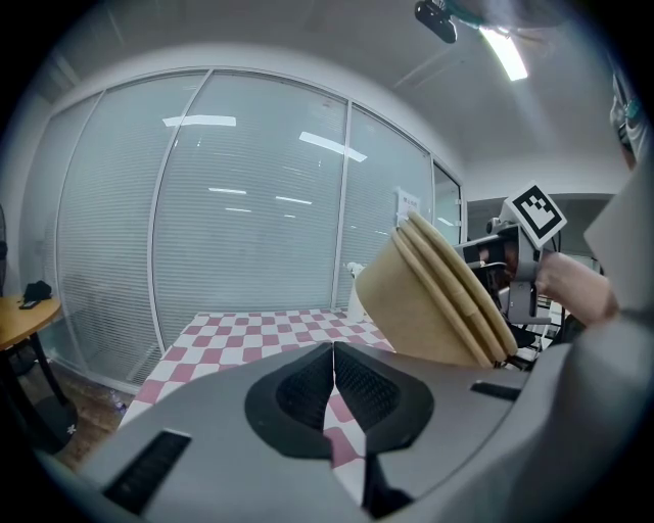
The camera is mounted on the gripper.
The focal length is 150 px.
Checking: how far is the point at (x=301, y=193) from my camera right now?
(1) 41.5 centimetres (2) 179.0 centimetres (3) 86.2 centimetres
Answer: (3) 86.2 centimetres
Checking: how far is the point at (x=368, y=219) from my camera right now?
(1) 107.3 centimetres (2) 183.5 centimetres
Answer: (1) 107.3 centimetres
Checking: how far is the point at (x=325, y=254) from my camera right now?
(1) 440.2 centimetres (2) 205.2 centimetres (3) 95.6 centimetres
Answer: (3) 95.6 centimetres
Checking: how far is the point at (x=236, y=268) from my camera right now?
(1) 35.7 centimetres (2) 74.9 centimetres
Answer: (2) 74.9 centimetres
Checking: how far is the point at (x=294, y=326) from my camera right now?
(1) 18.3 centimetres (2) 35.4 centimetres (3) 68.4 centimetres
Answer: (3) 68.4 centimetres
